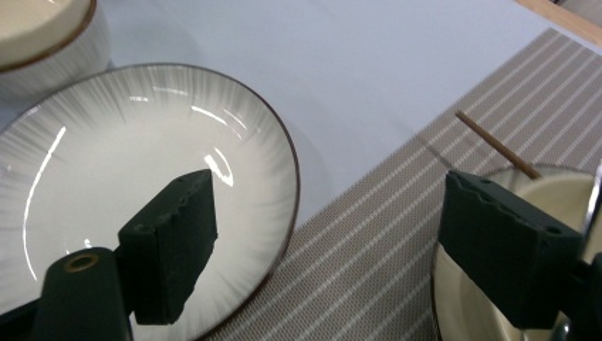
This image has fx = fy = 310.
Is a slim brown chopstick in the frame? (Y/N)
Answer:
Y
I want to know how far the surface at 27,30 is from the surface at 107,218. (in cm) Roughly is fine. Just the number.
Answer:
11
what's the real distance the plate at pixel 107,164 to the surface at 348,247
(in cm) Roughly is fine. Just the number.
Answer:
17
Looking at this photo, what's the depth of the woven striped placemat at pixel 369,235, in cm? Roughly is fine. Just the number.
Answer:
20
